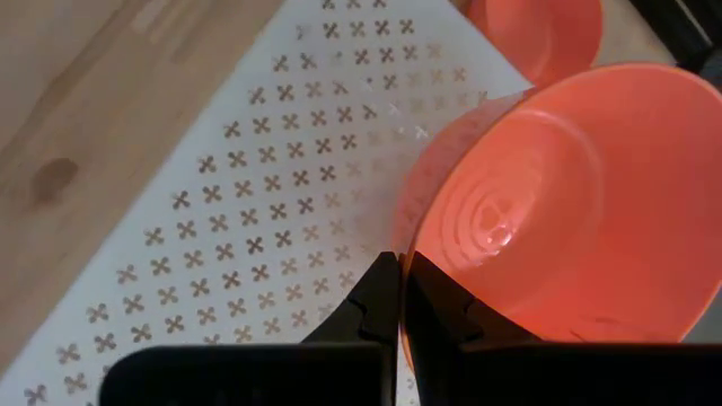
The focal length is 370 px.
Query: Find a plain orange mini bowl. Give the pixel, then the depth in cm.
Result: column 564, row 214, 15 cm
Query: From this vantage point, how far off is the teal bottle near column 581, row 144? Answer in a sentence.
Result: I can't see the teal bottle here.
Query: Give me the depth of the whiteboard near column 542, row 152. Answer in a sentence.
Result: No whiteboard in view, so I can't say.
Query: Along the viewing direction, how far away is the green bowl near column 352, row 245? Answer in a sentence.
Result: I don't see a green bowl.
